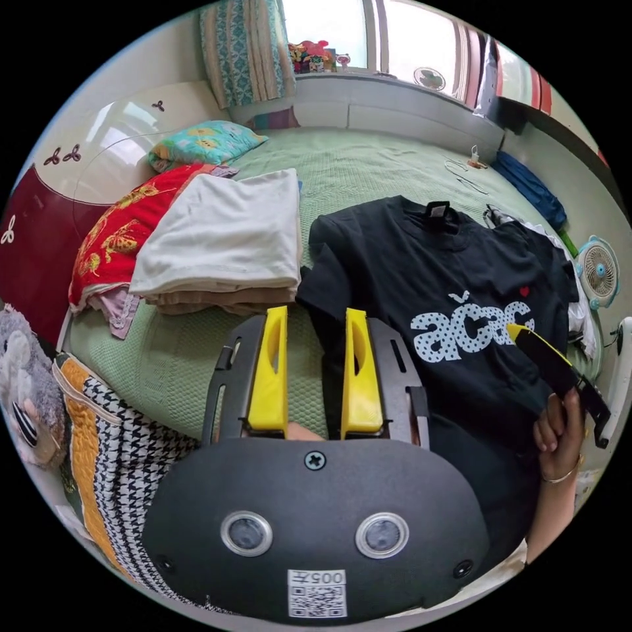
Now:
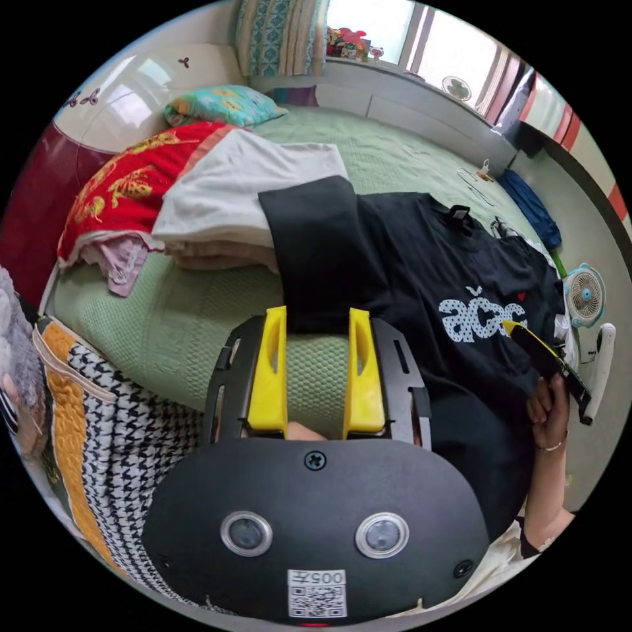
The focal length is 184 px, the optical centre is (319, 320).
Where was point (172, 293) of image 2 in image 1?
[155, 336]
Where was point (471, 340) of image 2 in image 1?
[457, 356]
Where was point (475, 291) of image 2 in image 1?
[461, 298]
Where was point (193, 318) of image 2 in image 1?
[171, 357]
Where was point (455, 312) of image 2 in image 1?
[433, 327]
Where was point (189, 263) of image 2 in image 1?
[167, 310]
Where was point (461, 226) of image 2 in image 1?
[443, 225]
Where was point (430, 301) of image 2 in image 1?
[399, 320]
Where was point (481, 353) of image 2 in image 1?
[472, 370]
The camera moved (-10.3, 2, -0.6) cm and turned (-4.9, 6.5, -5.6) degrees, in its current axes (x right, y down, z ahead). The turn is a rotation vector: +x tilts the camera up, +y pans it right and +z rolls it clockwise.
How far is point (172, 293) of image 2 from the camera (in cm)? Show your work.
In image 1: (155, 336)
Lens distortion: too large to triangulate
Depth ~ 23.5 cm
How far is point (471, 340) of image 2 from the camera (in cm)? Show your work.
In image 1: (457, 356)
Lens distortion: too large to triangulate
Depth ~ 28.0 cm
